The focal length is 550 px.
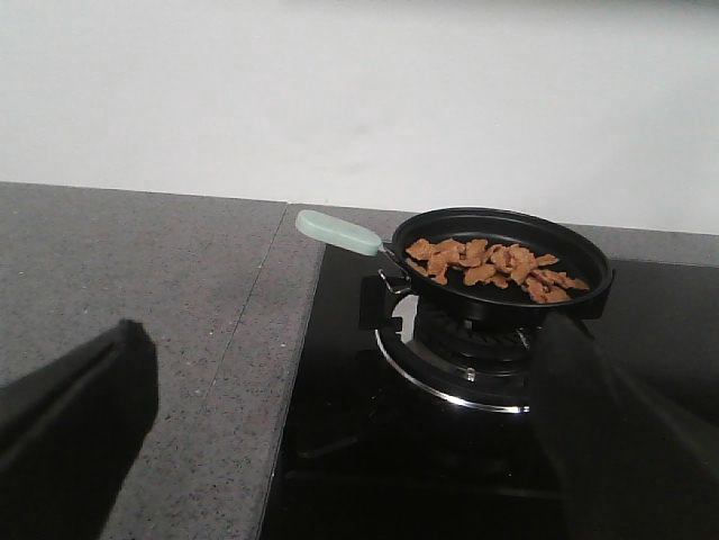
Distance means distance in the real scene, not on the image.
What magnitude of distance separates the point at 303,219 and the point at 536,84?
0.381m

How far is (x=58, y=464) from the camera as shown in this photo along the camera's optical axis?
0.071m

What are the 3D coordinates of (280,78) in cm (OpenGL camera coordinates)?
(-9.3, 19.3, -63.9)

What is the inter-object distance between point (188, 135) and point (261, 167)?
3.72 inches

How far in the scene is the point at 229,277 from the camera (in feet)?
1.784

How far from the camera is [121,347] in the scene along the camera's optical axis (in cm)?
8.6

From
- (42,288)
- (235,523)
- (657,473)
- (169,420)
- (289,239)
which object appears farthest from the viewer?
(289,239)

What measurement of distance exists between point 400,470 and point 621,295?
1.073 ft

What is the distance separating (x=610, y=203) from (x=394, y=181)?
0.898 feet

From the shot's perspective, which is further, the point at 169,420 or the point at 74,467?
the point at 169,420

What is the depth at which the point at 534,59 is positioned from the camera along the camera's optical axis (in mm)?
619

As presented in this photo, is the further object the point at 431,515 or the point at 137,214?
the point at 137,214

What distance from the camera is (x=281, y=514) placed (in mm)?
314

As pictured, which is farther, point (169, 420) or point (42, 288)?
point (42, 288)

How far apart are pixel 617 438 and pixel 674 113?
2.209 ft

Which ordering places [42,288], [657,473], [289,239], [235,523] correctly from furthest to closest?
[289,239] → [42,288] → [235,523] → [657,473]

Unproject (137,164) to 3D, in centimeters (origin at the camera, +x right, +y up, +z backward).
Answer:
(-28.1, 10.1, -69.9)

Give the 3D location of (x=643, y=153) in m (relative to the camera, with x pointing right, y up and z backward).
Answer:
(0.339, 0.110, -0.666)

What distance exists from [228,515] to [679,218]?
648 mm

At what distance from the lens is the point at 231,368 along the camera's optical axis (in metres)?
0.425

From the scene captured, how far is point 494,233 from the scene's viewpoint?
1.642ft

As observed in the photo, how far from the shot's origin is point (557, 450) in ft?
0.311

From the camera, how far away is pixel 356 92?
644mm
